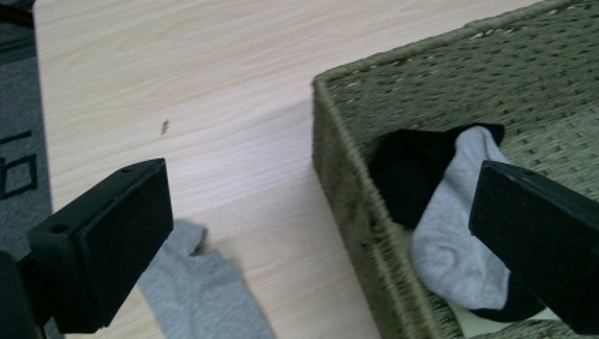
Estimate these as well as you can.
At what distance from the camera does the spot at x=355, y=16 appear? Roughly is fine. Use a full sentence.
The camera is separated from the spot at x=355, y=16 by 13 inches.
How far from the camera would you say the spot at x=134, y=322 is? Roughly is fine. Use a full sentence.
The camera depth at the spot at x=134, y=322 is 9 inches.
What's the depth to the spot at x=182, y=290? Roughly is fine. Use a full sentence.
The spot at x=182, y=290 has a depth from the camera of 10 inches.
